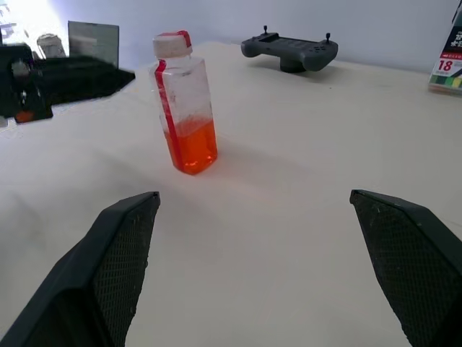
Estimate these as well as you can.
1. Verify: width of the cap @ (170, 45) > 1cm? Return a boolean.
True
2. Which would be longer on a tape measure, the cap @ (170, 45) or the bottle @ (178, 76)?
Larger one: the bottle.
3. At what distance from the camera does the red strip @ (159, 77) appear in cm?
Depth: 29.3cm.
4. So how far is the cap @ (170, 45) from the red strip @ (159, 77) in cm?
Somewhere around 3.4cm.
